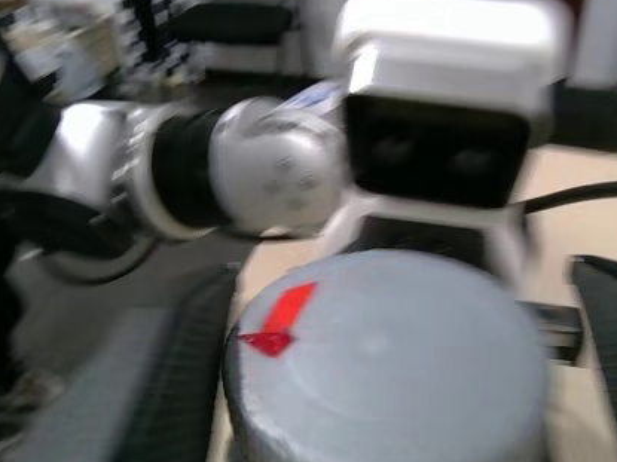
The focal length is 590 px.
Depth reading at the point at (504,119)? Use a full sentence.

The point at (504,119) appears at a camera distance of 114 mm.

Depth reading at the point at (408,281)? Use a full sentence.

The point at (408,281) appears at a camera distance of 90 mm.

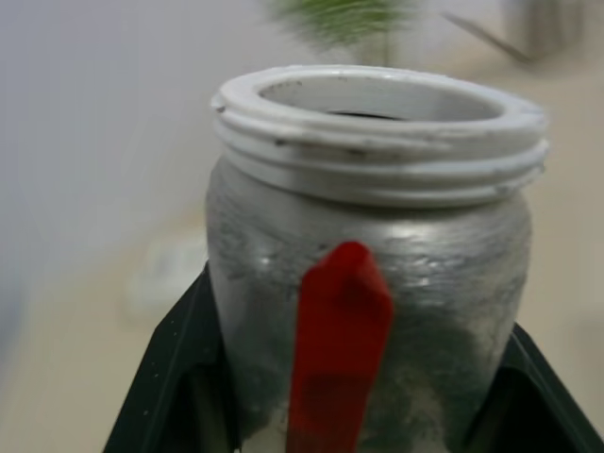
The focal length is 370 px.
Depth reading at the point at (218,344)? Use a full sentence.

The point at (218,344) appears at a camera distance of 61 mm.

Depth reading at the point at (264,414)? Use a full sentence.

The point at (264,414) appears at a camera distance of 61 mm.

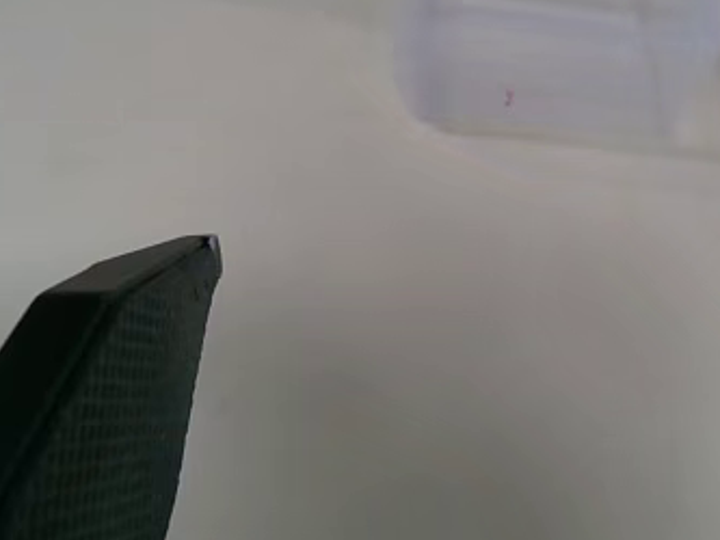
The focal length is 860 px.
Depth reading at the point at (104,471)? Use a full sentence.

The point at (104,471) appears at a camera distance of 73 mm.

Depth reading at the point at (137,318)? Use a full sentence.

The point at (137,318) appears at a camera distance of 81 mm.

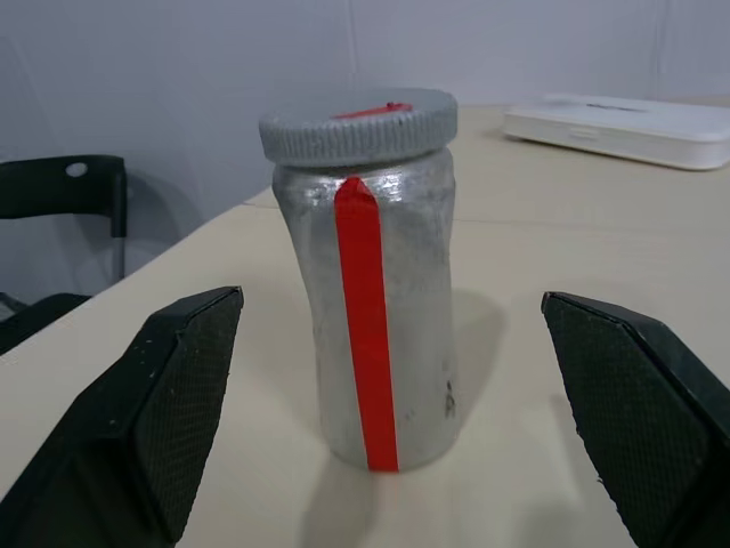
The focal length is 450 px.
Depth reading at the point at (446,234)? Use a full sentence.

The point at (446,234) appears at a camera distance of 120 mm.

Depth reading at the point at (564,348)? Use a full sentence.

The point at (564,348) appears at a camera distance of 94 mm.

